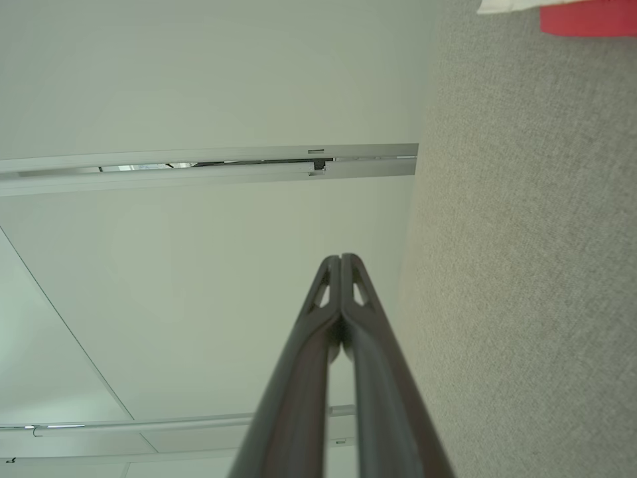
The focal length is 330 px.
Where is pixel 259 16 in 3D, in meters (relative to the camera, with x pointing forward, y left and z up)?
(0.547, 0.097, 0.375)

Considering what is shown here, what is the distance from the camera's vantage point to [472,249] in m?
0.25

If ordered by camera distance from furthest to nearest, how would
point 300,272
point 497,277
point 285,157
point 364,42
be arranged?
1. point 300,272
2. point 285,157
3. point 364,42
4. point 497,277

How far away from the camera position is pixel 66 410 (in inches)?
44.51

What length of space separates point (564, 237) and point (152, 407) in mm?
1341

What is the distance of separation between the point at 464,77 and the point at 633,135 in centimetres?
16.1

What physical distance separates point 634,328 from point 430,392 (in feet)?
0.88

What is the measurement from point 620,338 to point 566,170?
0.263ft

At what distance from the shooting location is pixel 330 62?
595 mm

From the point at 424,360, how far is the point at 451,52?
0.32 metres

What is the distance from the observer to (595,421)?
0.14m

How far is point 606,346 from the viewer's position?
5.40 inches

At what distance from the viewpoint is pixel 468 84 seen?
0.25 meters

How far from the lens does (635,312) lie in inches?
4.85

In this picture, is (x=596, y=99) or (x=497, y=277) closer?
(x=596, y=99)

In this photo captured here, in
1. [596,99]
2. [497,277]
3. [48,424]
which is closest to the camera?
[596,99]

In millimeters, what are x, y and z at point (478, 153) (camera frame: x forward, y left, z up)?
(236, -118, 63)

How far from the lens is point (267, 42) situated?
1.866 ft

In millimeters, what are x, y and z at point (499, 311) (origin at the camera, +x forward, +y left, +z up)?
(214, -123, -49)

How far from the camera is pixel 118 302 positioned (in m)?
0.86

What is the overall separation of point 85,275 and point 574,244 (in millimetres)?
957

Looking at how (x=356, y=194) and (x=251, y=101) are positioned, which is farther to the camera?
(x=356, y=194)
